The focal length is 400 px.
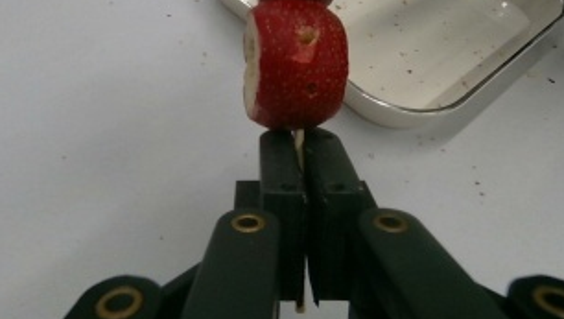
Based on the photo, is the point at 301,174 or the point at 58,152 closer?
the point at 301,174

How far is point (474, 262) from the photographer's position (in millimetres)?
143

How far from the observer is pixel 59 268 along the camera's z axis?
0.408 ft

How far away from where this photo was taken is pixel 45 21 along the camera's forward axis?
18.6 cm

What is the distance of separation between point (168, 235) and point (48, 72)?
0.097m

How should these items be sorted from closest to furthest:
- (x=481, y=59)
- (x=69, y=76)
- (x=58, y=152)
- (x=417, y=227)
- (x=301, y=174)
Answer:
(x=417, y=227) → (x=301, y=174) → (x=58, y=152) → (x=69, y=76) → (x=481, y=59)

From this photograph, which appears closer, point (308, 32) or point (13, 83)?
point (308, 32)

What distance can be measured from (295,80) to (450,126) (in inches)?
4.63

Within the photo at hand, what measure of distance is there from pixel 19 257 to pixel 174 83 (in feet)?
0.292

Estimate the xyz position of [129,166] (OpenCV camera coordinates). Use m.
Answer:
(-0.057, 0.003, 0.147)

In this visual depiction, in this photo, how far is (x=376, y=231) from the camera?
0.227 ft

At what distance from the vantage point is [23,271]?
122mm

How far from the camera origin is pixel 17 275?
0.122 m

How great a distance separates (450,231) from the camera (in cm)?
14.9

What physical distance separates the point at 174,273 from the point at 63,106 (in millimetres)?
87

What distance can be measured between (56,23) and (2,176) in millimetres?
88

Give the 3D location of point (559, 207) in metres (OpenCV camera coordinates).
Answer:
(0.106, 0.018, 0.161)

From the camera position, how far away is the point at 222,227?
0.228ft

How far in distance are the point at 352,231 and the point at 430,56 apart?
15.2 centimetres

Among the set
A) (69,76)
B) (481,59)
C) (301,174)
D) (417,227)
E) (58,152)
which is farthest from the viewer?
(481,59)

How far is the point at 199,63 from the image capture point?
182mm

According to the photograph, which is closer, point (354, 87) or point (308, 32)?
point (308, 32)

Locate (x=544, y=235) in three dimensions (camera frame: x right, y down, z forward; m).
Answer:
(0.095, 0.027, 0.153)
